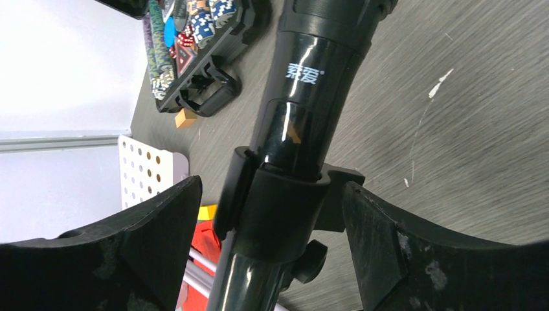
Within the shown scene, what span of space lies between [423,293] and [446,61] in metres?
0.214

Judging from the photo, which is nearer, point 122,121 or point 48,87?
point 48,87

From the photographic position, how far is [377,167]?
279mm

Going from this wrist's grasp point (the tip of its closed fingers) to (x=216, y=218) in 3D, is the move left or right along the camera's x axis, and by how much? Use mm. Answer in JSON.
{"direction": "left", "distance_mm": 26}

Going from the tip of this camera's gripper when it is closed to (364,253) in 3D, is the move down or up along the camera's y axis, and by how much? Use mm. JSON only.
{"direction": "down", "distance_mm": 23}

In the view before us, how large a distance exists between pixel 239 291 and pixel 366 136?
0.667 feet

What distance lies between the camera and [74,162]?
0.893m

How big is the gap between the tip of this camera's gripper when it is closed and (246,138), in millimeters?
301

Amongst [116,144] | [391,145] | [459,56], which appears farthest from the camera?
[116,144]

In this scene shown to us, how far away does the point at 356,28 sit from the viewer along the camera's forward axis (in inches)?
4.28

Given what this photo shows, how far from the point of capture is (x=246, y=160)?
127 millimetres

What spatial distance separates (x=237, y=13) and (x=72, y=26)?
0.517 m

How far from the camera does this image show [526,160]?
0.193 metres

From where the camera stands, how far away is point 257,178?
0.125 m

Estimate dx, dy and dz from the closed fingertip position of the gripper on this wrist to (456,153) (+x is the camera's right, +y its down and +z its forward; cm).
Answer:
(14.9, -1.9, 7.5)

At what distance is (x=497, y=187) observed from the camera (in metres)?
0.206

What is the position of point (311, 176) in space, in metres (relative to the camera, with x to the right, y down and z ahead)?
(0.016, 0.009, 0.129)

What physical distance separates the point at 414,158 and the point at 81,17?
0.734 meters

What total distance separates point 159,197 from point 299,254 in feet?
0.234

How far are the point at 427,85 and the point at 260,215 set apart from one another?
0.194 metres

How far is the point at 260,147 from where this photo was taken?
0.129 m

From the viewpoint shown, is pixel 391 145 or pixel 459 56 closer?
pixel 459 56

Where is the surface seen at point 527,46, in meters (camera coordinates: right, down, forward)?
(0.169, -0.073, 0.186)

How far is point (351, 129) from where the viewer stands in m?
0.297

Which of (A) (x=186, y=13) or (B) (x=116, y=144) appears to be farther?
(B) (x=116, y=144)

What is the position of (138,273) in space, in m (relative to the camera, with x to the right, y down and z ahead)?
(-0.041, 0.035, 0.084)

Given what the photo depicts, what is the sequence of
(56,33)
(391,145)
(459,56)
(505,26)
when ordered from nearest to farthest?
(505,26) < (459,56) < (391,145) < (56,33)
